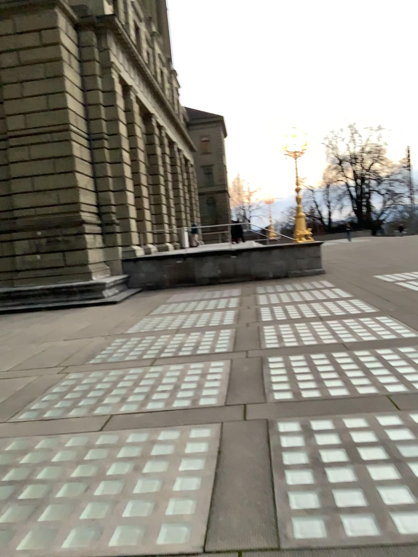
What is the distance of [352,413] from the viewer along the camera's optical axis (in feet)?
13.2

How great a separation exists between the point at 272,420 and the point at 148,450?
110cm

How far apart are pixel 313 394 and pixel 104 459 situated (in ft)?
7.08

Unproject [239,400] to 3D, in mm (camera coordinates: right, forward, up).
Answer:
(313, 4641, -1276)

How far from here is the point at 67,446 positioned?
3.93 m

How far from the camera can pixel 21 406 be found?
193 inches

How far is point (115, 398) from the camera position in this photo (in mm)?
4887

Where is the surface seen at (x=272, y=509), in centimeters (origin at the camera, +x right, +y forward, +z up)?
(38, 273, -139)

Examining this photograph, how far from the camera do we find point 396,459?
10.3ft

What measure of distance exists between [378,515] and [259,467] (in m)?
0.86

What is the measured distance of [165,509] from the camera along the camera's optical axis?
285 centimetres

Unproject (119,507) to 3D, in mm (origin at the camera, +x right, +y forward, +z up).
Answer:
(-553, 2916, -1470)

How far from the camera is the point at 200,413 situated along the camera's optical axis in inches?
172

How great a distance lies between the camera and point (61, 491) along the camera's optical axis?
3.17 m

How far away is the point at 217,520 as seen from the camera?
2.67 meters
